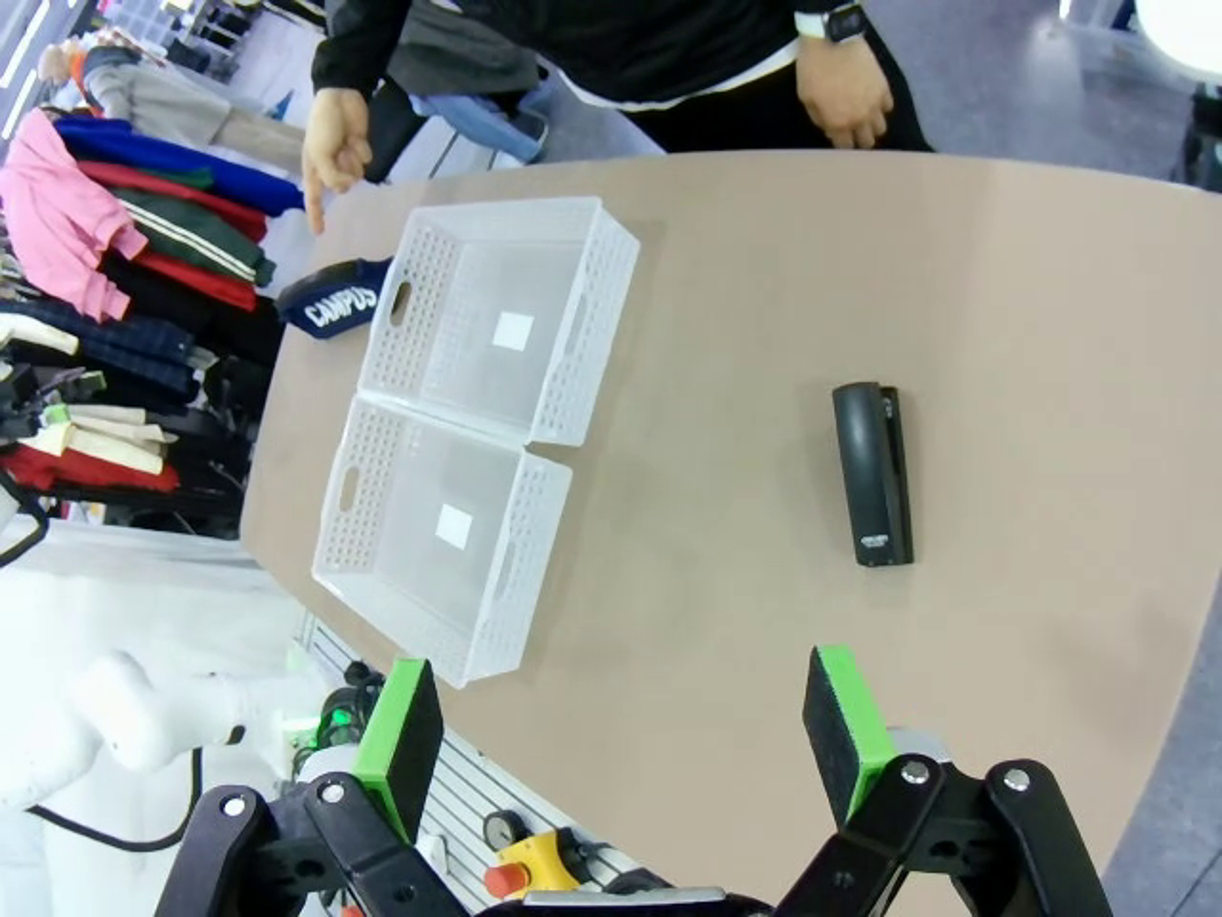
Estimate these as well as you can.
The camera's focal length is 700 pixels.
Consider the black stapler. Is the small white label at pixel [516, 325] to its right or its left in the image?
left
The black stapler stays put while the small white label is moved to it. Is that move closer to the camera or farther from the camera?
closer
